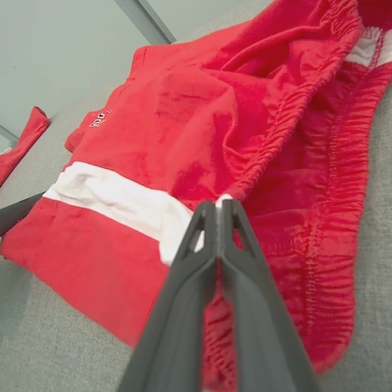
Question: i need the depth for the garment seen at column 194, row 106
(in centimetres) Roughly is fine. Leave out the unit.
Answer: 18

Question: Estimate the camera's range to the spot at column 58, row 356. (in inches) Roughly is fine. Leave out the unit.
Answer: 8

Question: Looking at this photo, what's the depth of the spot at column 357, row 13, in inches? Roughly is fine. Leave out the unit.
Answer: 5

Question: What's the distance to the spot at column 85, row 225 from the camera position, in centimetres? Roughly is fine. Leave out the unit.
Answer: 21

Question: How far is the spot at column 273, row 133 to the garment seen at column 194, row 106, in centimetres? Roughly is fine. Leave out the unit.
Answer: 6

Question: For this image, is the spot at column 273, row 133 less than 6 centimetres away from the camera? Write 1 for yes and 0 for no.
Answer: 0

